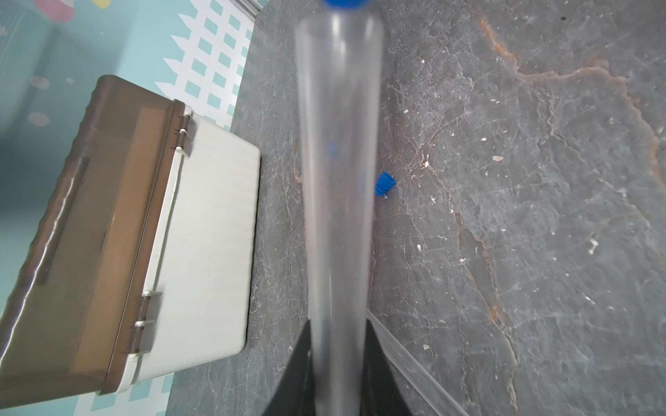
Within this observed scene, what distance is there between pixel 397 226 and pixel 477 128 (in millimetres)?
103

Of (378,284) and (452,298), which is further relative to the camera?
(378,284)

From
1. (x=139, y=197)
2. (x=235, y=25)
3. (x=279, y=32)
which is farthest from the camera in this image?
(x=235, y=25)

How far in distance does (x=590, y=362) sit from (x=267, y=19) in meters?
0.785

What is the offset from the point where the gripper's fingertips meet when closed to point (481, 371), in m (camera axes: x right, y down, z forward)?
(0.096, 0.055, 0.060)

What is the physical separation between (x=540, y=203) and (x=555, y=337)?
7.7cm

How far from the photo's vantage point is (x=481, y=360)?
156mm

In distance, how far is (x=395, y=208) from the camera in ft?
0.744

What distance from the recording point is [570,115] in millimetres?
158

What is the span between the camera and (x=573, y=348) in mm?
132

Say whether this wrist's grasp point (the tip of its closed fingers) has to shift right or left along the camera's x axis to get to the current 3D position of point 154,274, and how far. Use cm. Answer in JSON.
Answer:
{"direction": "left", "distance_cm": 19.7}

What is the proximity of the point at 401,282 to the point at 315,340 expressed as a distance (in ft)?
0.514

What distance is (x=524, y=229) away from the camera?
0.159 meters

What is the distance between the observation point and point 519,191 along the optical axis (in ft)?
0.544

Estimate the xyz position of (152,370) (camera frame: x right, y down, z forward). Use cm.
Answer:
(-18.8, 16.0, 23.6)

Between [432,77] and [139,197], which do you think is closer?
[432,77]

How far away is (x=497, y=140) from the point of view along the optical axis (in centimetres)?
18.3

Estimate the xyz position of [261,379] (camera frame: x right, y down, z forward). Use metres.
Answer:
(-0.095, 0.207, 0.290)

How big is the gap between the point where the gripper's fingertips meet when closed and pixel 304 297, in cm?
19.3

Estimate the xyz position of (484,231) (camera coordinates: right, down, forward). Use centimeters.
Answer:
(11.0, 2.0, 17.4)

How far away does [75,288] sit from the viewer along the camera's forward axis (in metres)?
0.218

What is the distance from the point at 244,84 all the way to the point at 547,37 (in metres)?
0.604

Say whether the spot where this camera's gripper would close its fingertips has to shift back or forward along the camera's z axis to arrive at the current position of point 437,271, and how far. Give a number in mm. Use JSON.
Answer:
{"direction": "forward", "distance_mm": 93}

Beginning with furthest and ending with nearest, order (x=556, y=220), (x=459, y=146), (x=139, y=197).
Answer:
(x=139, y=197) > (x=459, y=146) > (x=556, y=220)

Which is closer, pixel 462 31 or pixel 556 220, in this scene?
pixel 556 220

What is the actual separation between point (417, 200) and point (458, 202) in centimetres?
3.4

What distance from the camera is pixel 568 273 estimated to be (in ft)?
0.460
